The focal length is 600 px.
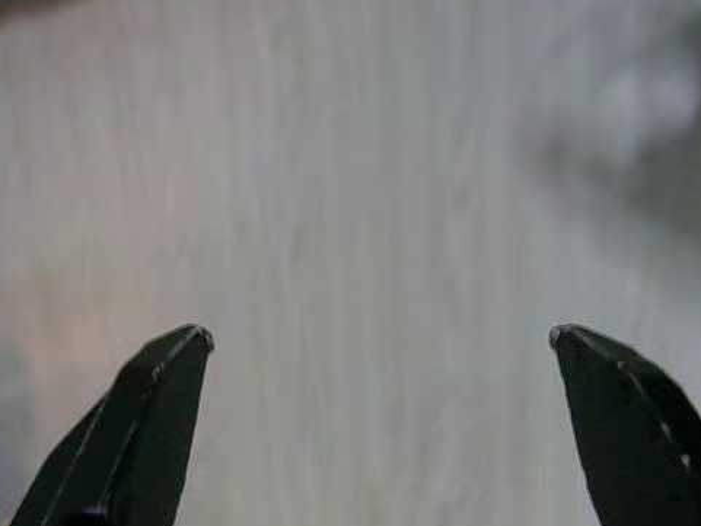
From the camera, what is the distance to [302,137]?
51.4 cm

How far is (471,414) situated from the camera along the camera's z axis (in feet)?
1.58

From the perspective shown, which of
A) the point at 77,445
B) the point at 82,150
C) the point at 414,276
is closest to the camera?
the point at 77,445

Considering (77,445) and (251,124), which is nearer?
(77,445)

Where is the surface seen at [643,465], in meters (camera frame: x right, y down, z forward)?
(0.041, 0.028, 0.085)

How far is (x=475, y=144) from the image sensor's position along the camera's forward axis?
432mm

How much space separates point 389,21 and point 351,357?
0.29m

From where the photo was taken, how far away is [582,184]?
0.40 metres

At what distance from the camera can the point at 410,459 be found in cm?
52.4

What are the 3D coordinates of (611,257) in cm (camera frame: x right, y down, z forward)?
(17.4, -0.4, 39.8)

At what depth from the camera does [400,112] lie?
1.508 feet

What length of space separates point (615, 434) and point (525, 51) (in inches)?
14.19

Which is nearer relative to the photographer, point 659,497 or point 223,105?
point 659,497

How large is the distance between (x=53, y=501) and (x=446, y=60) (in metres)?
0.42

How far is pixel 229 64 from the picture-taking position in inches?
21.53

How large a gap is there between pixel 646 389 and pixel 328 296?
453 millimetres

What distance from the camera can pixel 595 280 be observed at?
1.332 feet

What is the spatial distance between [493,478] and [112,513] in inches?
18.34

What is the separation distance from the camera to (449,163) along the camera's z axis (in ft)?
1.46

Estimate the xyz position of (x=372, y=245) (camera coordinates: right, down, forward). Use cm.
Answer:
(1.7, -1.5, 49.6)

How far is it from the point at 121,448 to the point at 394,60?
425 millimetres

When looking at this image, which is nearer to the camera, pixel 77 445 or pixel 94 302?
pixel 77 445

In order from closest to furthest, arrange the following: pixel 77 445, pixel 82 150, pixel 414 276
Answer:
pixel 77 445
pixel 414 276
pixel 82 150
